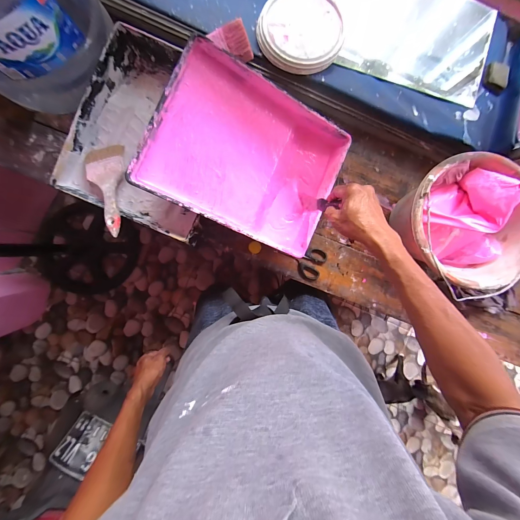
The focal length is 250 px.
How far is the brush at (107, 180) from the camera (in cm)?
48.0
